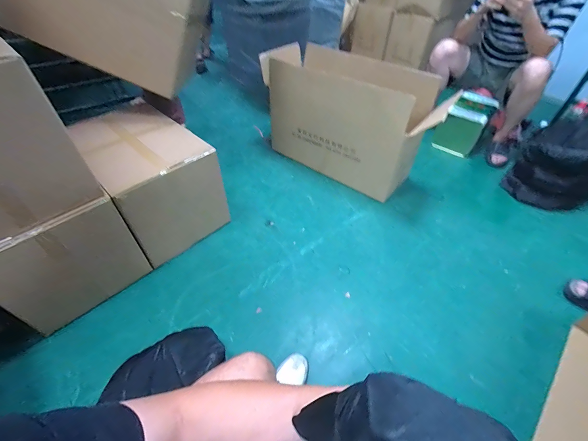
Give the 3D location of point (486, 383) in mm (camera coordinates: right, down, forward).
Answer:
(612, 520, 915)

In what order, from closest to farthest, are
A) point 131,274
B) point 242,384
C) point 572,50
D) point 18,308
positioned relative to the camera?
1. point 242,384
2. point 18,308
3. point 131,274
4. point 572,50

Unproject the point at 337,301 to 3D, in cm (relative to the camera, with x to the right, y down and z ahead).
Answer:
(16.3, 30.9, 108.9)

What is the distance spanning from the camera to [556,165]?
1376 millimetres

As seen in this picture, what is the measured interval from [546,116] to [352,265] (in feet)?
5.401

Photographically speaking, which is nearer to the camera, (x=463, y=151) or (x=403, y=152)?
(x=403, y=152)

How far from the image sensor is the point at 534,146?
1.525m

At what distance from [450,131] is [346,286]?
1.177 meters

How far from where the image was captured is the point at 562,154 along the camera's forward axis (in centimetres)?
134.2

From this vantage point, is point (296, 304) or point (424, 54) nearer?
point (296, 304)

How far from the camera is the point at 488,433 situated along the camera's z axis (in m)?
0.265

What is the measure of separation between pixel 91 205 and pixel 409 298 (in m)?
1.131

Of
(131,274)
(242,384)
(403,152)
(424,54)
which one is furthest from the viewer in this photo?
(424,54)

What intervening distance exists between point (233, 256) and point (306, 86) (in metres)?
0.901

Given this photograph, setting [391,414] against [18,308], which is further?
[18,308]

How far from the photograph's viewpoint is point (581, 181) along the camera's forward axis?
1.300m

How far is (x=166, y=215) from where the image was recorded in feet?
3.654

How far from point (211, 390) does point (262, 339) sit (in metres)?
0.646

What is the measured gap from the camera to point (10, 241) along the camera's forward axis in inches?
30.20

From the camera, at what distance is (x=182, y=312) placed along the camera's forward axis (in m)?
1.071

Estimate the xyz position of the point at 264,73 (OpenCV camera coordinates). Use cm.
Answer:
(-14.9, -75.2, 147.1)

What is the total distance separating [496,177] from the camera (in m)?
1.651

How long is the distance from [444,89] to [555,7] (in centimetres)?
55.9
